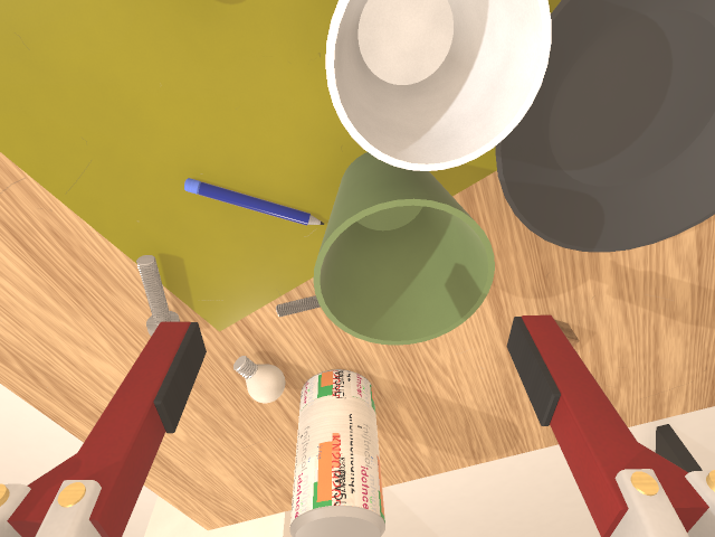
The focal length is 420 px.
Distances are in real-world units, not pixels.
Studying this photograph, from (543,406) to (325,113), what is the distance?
196 mm

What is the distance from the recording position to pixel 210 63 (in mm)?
226

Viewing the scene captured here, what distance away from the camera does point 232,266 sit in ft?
0.993

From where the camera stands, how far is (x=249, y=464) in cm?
45.3

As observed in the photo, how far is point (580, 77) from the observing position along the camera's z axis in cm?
23.4

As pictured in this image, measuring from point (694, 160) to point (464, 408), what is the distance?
10.77 inches

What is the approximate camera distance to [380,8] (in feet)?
0.692

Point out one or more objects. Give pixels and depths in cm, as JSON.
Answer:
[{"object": "pen", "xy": [249, 203], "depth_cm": 26.5}, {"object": "bolt", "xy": [297, 305], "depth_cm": 31.3}, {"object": "bulb", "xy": [260, 379], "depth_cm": 33.9}, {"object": "cup", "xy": [400, 256], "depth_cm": 26.5}, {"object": "can", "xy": [337, 460], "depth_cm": 29.8}, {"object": "plate", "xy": [618, 126], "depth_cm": 25.1}]

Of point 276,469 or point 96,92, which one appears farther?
point 276,469

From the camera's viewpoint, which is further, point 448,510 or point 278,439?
point 448,510

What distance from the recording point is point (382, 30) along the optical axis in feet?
0.711

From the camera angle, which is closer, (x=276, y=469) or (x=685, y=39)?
(x=685, y=39)

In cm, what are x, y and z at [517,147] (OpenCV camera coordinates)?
(9.2, -7.0, 24.2)

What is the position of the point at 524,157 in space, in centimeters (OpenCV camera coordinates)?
(9.9, -6.6, 24.9)

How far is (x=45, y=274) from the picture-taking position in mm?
301

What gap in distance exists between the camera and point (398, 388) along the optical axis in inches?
15.35

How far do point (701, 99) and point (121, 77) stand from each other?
12.83 inches

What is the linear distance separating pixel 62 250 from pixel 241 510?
382 millimetres
